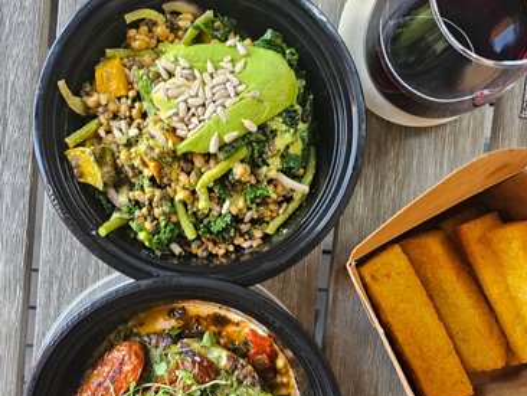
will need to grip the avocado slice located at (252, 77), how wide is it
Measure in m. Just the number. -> 0.050
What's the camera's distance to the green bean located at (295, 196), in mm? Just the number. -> 687
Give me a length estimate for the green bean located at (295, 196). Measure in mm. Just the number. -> 54
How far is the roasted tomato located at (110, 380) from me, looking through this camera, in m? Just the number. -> 0.678
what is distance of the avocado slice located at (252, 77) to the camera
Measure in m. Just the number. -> 0.662
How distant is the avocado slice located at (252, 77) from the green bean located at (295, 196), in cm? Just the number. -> 7.2
